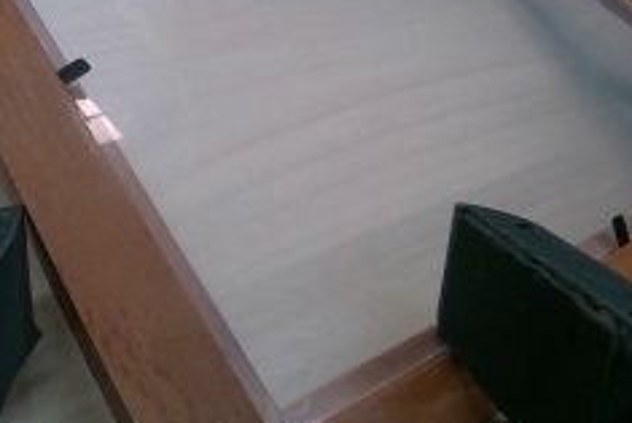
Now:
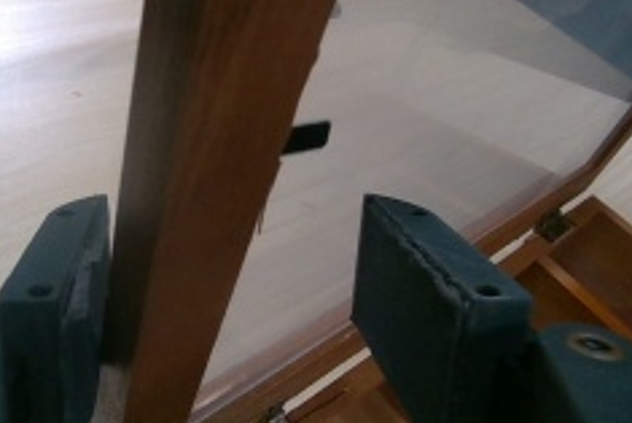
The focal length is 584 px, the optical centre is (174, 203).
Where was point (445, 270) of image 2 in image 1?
on the gripper
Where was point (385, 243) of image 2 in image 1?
on the gripper
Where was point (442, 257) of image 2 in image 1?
on the gripper
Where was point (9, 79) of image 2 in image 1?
out of view
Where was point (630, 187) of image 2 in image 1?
out of view
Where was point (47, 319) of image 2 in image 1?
on the gripper
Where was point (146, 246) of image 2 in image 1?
on the gripper
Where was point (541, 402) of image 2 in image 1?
on the gripper
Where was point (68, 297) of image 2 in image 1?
on the gripper
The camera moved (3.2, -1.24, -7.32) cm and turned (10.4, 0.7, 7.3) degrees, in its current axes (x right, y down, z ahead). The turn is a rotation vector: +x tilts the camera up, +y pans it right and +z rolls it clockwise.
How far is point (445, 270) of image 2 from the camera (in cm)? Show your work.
Match in image 1: it moves with the camera, so can't triangulate
Depth ≈ 7.6 cm
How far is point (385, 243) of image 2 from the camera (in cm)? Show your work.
Match in image 1: it moves with the camera, so can't triangulate
Depth ≈ 8.9 cm
